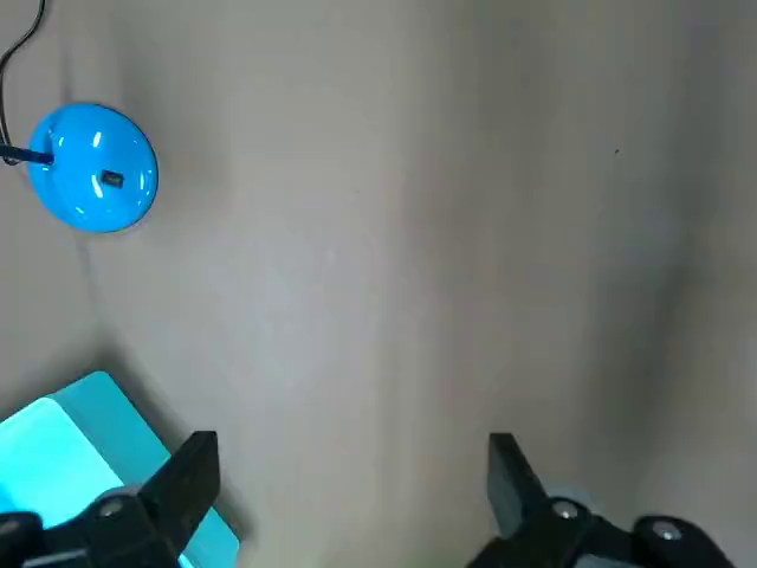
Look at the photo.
What lateral offset separates the screw at (664, 529) from the gripper's fingertips, in millimeters? Answer: right 65
In this picture, how far from the camera is the screw at (664, 529), in millimeters? Answer: 89
